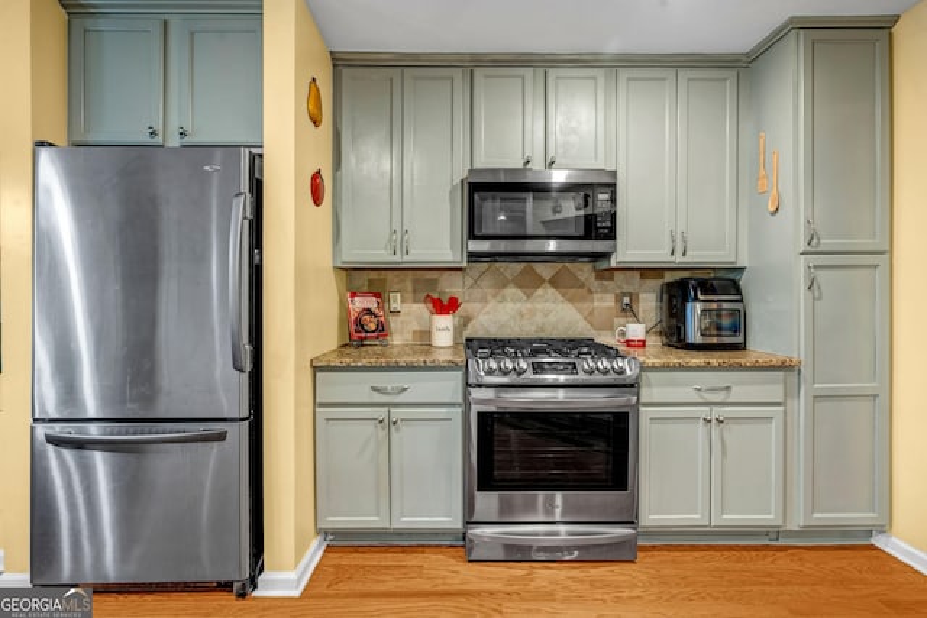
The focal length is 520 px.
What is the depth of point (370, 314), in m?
2.961
